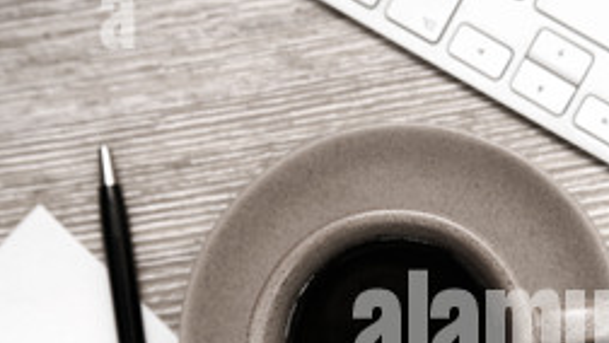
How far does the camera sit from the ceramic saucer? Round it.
37 centimeters
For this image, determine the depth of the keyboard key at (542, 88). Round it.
38 centimeters
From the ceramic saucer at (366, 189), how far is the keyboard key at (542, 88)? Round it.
6 centimeters
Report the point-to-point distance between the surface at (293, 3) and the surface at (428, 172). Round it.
7 centimeters
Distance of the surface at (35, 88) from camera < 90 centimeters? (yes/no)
yes
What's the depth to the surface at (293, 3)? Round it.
39 centimeters
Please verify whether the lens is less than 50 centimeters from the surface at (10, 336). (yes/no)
yes
